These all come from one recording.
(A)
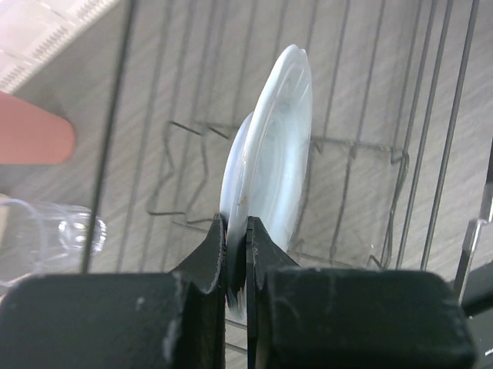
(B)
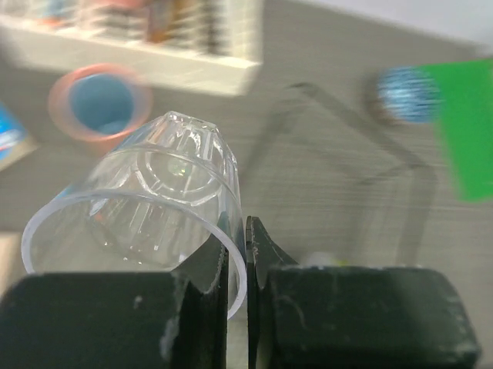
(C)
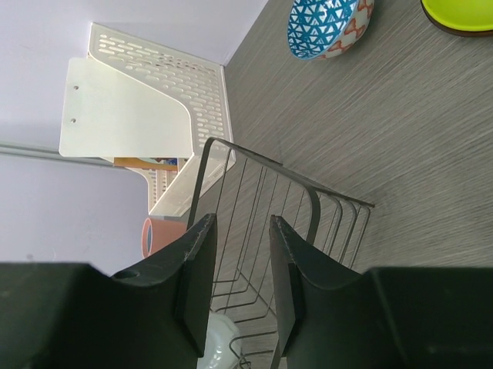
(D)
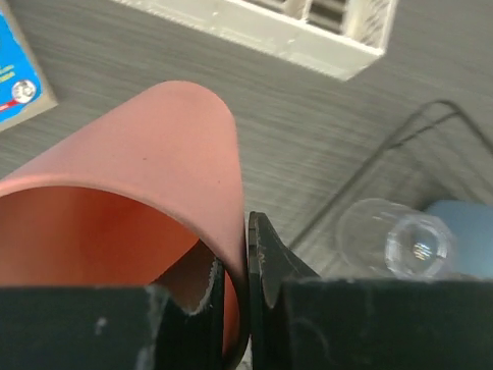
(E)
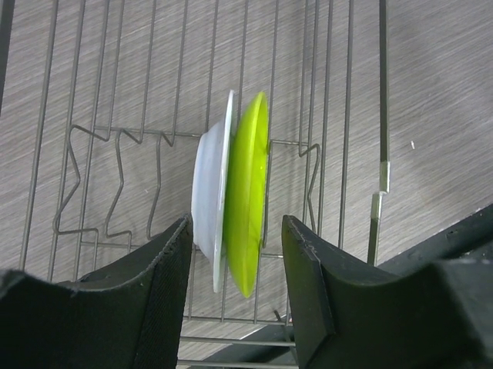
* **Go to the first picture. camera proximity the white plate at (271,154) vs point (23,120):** the white plate at (271,154)
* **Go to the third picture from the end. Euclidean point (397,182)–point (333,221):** 9.1 centimeters
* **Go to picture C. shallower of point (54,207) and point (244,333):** point (244,333)
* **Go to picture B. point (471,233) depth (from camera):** 60.9 centimeters
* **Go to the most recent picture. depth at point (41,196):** 29.2 centimeters
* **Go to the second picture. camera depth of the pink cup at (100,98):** 37.1 centimeters
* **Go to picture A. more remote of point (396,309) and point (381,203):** point (381,203)
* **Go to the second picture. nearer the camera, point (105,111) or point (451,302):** point (451,302)
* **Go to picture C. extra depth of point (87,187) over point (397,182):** 62.0 centimeters
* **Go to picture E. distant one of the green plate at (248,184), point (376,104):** point (376,104)
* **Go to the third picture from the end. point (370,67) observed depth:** 33.8 centimeters
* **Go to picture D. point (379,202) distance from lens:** 42.7 centimeters
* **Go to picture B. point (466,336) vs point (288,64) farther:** point (288,64)
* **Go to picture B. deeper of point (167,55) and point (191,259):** point (167,55)
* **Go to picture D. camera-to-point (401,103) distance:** 46.5 centimeters
